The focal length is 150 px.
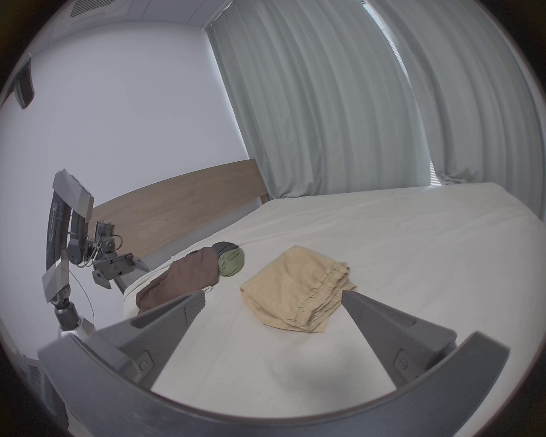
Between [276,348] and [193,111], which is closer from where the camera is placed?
[276,348]

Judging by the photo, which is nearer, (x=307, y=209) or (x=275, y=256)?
(x=275, y=256)

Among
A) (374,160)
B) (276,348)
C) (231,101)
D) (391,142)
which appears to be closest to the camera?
(276,348)

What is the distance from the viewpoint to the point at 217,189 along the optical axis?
1157 millimetres

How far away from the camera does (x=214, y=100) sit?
3.892ft

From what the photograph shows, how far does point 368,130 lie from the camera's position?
808mm

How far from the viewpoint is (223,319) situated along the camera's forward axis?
33.1cm

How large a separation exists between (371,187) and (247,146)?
122.3 centimetres

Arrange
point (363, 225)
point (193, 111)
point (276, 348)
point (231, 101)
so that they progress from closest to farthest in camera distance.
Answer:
point (276, 348) → point (363, 225) → point (193, 111) → point (231, 101)

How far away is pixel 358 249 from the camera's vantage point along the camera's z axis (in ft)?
1.386

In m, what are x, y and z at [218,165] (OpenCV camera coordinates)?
(-0.459, -0.452, 1.170)

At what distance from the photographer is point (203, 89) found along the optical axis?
1.085 metres

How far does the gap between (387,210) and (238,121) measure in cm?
151.1

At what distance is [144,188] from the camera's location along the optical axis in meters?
0.746

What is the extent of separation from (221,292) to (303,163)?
1135 millimetres

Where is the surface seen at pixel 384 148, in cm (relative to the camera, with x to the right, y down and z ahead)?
(76.5, -48.5, 79.7)

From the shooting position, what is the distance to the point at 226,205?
120.9 cm

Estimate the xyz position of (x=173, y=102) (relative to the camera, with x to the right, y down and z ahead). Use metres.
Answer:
(-0.834, -0.978, 0.885)

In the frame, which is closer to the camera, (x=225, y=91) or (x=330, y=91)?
(x=330, y=91)

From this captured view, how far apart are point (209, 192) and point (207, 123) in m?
0.672

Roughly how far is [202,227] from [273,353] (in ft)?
3.290

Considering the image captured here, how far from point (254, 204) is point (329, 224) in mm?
936

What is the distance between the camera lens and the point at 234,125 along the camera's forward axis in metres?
1.371
